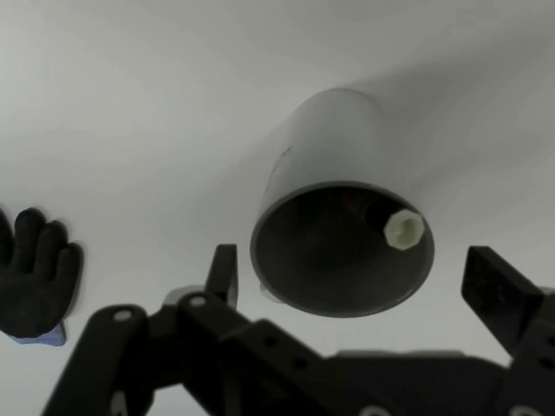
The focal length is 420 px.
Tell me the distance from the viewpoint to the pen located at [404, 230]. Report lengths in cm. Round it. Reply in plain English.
As far as I can tell, the pen located at [404, 230] is 17 cm from the camera.
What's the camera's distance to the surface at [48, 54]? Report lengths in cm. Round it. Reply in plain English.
In camera coordinates, the surface at [48, 54] has a depth of 29 cm.
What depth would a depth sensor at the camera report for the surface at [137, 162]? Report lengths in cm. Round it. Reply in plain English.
The surface at [137, 162] has a depth from the camera of 33 cm.
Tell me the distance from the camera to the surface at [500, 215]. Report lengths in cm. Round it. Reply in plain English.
The camera sees the surface at [500, 215] at a depth of 33 cm.
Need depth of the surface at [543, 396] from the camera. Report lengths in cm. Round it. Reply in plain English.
Looking through the camera, the surface at [543, 396] is about 7 cm away.
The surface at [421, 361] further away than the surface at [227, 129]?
no
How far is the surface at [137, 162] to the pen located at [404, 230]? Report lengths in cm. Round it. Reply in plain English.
The vector from the surface at [137, 162] to the pen located at [404, 230] has a length of 23 cm.
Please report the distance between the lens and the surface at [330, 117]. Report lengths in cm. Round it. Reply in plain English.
From the viewpoint of this photo, the surface at [330, 117] is 24 cm away.
